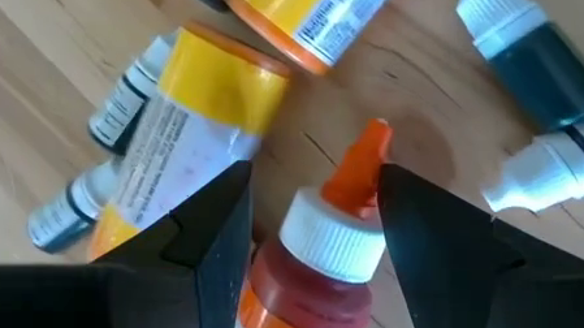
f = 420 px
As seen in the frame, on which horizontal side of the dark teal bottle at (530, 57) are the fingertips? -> Left
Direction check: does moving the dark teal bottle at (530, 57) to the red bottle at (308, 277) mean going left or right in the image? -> Left
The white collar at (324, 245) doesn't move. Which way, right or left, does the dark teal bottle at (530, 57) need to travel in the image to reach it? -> Left
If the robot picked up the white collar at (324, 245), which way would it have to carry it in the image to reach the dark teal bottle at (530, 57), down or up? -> Up
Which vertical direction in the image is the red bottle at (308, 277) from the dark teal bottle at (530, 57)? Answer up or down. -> Down
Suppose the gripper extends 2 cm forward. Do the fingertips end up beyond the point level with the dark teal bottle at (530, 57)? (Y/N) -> Y
